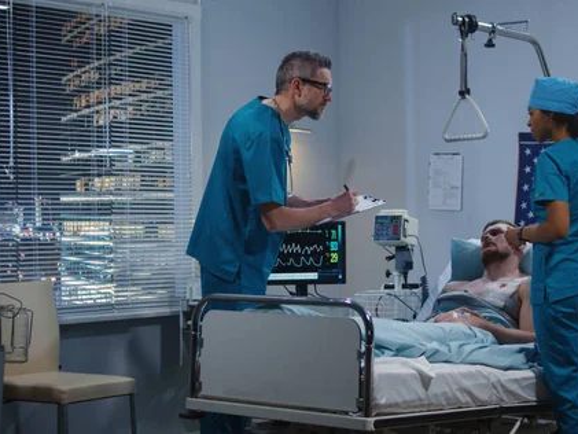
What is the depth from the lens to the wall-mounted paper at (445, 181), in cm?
582.8
